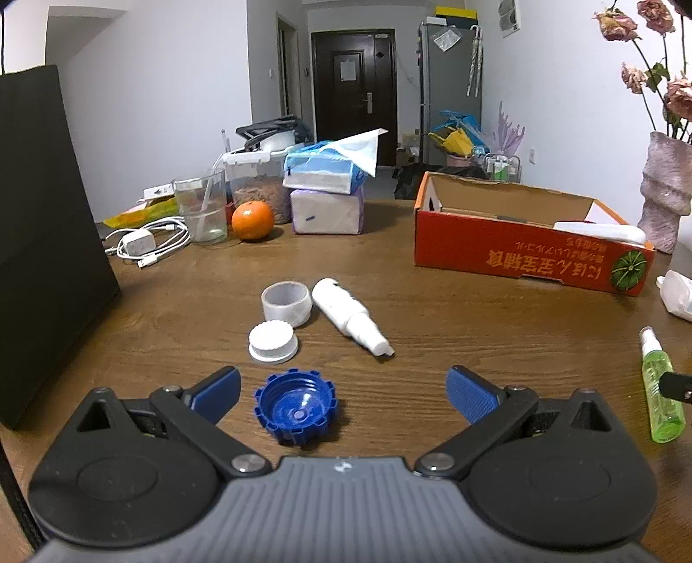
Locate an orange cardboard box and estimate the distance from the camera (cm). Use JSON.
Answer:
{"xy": [527, 256], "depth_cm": 33.1}

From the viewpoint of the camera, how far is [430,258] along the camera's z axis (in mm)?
373

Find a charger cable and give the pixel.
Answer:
(146,241)

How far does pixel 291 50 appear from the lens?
10.531 ft

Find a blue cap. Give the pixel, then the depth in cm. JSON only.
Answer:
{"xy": [296, 411], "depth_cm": 20.6}

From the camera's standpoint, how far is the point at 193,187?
16.65 inches

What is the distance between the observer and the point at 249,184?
496 millimetres

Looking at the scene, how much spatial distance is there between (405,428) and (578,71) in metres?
1.65

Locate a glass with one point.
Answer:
(203, 208)

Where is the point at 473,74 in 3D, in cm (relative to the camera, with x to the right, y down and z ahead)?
(117.9, -196.6, 232.5)

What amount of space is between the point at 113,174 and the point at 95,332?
3474 mm

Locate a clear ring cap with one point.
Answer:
(287, 302)

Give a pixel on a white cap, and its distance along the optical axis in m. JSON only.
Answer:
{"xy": [273, 340], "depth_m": 0.256}

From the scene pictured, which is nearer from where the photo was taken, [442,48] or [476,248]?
[476,248]

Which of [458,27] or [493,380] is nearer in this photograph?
[493,380]

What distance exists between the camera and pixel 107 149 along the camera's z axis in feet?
8.21

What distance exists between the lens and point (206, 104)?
7.485ft

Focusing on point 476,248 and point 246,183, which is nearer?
point 476,248

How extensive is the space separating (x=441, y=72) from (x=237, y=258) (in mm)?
2913

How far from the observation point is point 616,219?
0.37 m

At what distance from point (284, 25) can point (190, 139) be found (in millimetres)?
1868

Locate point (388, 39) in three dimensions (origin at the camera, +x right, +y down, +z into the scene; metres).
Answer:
(0.614, -3.510, 3.539)

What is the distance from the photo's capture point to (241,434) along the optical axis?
19.7 cm
